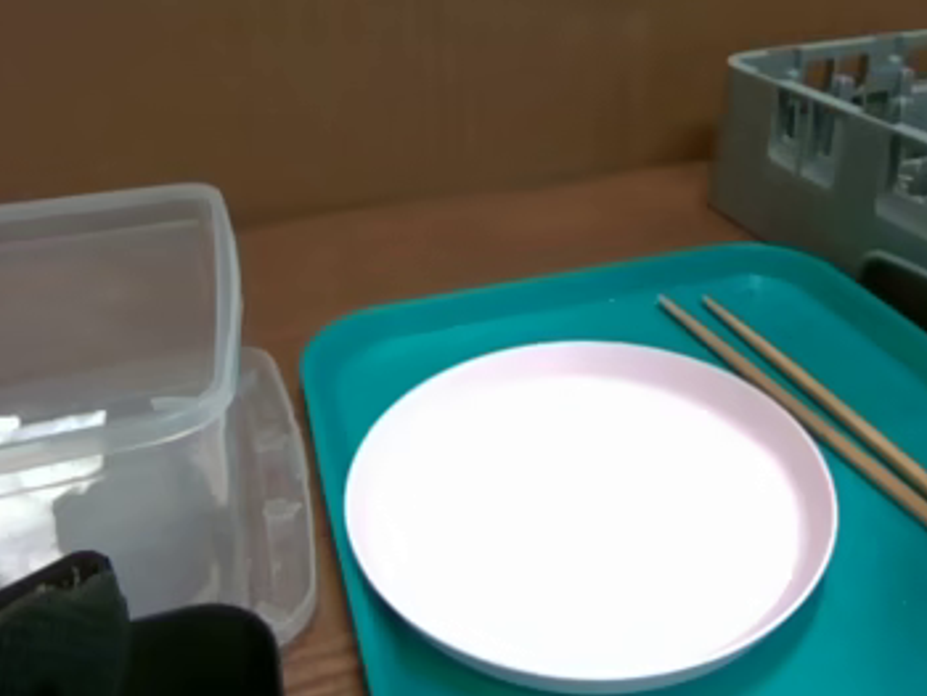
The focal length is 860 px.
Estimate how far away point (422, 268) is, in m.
0.537
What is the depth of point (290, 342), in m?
0.464
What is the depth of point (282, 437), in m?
0.383
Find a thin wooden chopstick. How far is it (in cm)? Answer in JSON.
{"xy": [923, 480], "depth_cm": 35.4}
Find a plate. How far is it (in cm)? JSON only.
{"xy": [594, 496], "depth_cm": 35.0}
